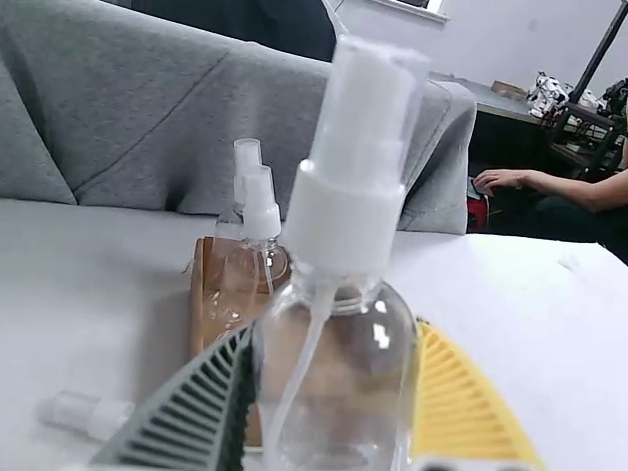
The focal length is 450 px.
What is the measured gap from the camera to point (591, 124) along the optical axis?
5.374 feet

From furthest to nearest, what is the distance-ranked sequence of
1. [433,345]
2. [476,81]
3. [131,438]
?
[476,81], [433,345], [131,438]

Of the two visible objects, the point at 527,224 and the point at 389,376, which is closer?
the point at 389,376

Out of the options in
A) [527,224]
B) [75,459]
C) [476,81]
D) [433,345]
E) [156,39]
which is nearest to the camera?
[433,345]

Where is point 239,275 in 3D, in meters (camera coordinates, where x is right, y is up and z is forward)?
(-0.050, -0.027, 0.300)

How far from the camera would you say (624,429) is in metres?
0.366

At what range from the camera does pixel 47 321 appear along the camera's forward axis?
1.037ft

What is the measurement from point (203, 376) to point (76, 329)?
0.268 metres

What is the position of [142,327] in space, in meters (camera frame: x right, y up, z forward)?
(-0.126, -0.068, 0.332)

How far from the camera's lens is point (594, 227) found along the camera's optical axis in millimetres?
1338

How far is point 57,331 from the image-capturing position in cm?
31.1

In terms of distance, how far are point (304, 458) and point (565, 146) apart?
75.19 inches

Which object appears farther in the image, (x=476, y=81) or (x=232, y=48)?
(x=476, y=81)

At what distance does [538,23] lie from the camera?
80.83 inches

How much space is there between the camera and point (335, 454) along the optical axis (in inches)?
3.90

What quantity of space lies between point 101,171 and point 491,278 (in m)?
0.432

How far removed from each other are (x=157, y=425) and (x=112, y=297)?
299 millimetres

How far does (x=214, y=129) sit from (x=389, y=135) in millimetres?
370

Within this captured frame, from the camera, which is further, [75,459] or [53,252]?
[53,252]

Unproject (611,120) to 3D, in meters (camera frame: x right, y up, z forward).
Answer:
(0.993, 0.384, 1.511)

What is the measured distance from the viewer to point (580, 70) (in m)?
2.195

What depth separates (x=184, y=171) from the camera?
17.49 inches
